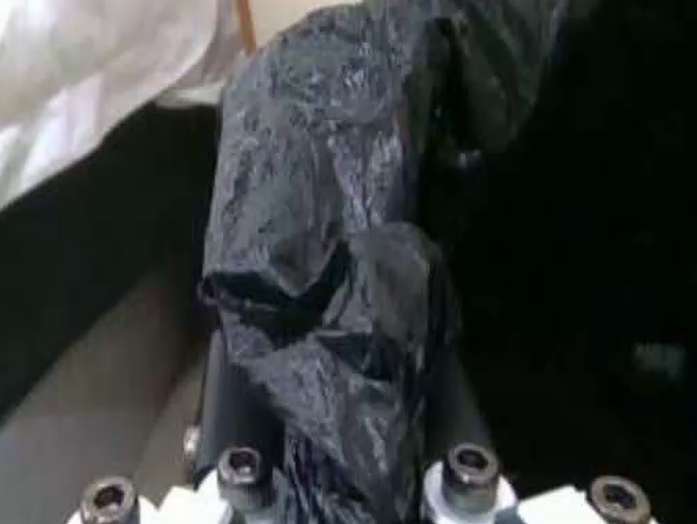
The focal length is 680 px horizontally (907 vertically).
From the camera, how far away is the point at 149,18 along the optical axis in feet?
1.809

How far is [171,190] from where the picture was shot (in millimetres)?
712

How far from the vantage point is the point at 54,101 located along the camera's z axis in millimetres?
470

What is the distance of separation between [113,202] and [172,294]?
0.241 meters

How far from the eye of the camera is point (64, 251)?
1.807 feet

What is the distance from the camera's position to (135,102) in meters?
0.554

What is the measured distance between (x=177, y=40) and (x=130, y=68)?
0.177 feet

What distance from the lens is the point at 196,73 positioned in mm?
671

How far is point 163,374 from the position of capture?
0.805 metres

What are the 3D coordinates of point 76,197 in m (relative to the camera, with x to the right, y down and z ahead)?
(-0.234, -0.042, 0.557)

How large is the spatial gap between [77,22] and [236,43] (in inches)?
9.41

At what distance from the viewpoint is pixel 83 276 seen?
1.901 ft

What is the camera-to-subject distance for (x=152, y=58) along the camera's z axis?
56.1 centimetres

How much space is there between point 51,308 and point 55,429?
0.084m

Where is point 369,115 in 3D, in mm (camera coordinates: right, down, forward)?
(3, -20, 123)

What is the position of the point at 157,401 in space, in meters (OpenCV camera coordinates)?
(-0.230, 0.126, 0.788)

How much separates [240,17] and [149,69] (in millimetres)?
156

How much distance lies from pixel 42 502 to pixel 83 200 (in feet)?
0.648
